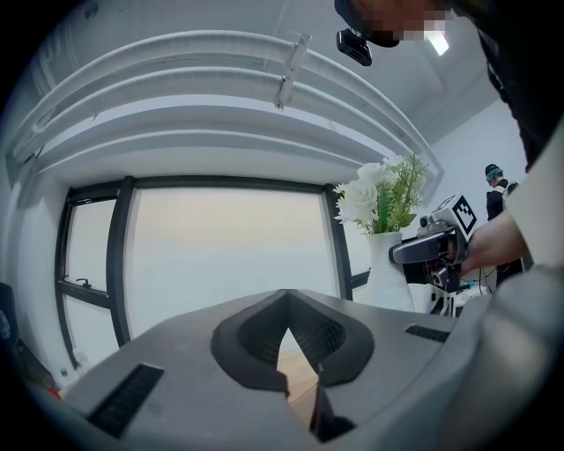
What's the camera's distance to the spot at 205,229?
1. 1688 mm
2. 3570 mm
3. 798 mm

3.

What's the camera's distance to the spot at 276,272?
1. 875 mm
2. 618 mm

1.

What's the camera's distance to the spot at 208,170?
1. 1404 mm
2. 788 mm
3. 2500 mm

2.

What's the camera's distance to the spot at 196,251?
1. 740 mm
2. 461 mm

1.

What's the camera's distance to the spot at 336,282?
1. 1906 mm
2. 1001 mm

2.

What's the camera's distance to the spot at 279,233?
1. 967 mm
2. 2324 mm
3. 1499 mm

1.

